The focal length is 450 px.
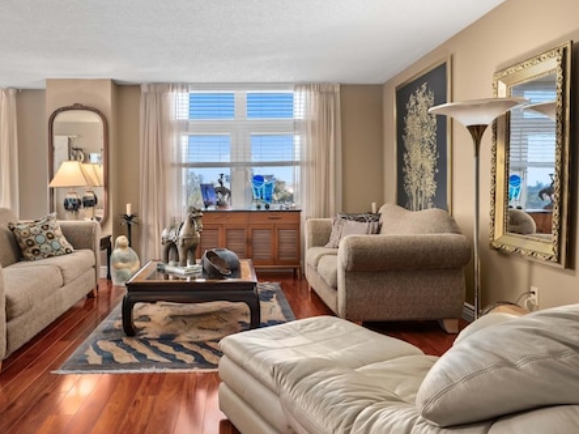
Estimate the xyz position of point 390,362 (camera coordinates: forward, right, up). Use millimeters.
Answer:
(1789, 377, -554)

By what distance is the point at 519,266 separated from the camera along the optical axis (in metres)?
3.31

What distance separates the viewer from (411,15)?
3467 millimetres

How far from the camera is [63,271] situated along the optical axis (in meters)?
3.40

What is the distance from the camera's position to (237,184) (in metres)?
5.91

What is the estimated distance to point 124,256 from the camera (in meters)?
4.89

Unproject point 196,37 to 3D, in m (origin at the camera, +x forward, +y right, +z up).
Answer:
(3.80, -0.81, 1.57)

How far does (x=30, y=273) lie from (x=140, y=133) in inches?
115

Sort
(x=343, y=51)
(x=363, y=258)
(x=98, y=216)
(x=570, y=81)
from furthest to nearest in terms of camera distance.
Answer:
(x=98, y=216), (x=343, y=51), (x=363, y=258), (x=570, y=81)

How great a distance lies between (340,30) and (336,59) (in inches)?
35.8

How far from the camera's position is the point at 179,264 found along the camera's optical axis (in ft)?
11.4

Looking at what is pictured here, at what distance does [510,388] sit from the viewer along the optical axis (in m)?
0.85

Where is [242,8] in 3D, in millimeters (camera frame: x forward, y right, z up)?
(3207, -346, 1523)

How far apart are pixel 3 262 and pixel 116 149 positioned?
7.53 feet

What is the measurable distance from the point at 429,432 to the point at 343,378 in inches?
15.9

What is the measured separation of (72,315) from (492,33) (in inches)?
158

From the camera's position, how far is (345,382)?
1.32 meters

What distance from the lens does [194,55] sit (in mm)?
4355

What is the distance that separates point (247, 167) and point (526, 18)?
3.56m

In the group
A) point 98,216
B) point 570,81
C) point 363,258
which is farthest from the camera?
point 98,216

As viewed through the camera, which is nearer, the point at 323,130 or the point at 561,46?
the point at 561,46

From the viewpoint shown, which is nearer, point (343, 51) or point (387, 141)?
point (343, 51)

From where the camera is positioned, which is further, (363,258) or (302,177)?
(302,177)
